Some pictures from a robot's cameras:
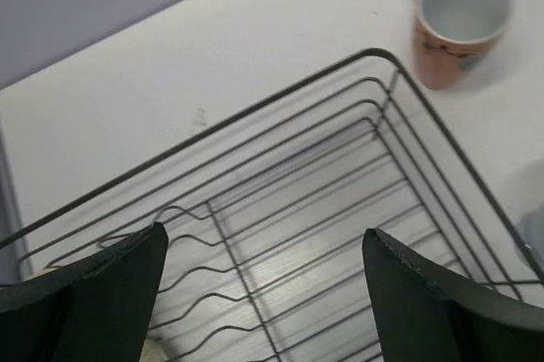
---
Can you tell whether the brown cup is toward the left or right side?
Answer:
right
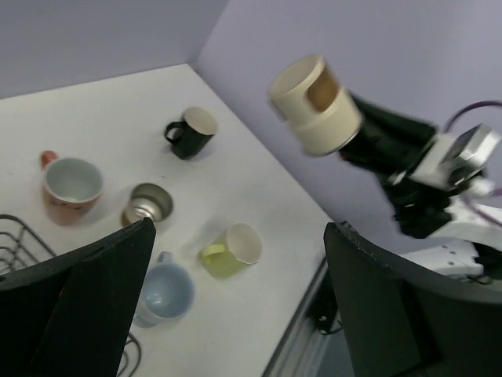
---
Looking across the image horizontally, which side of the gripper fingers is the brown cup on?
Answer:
left
